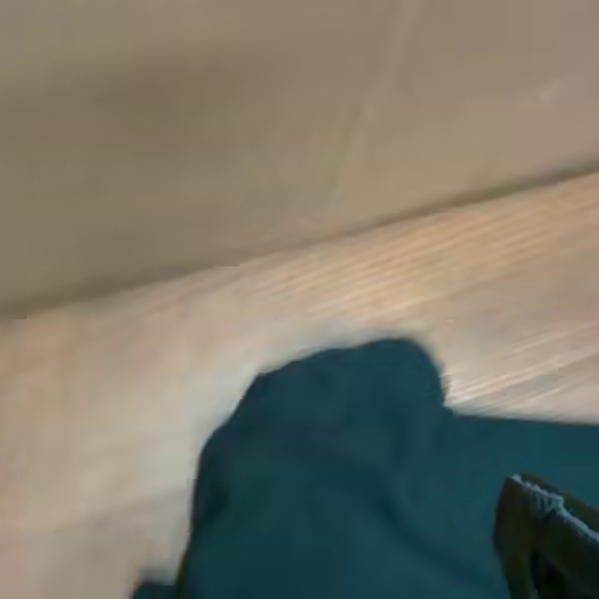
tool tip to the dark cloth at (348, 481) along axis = 0.206 m
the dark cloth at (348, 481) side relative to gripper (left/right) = right
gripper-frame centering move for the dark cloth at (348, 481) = 0.074 m to the right, 0.200 m down
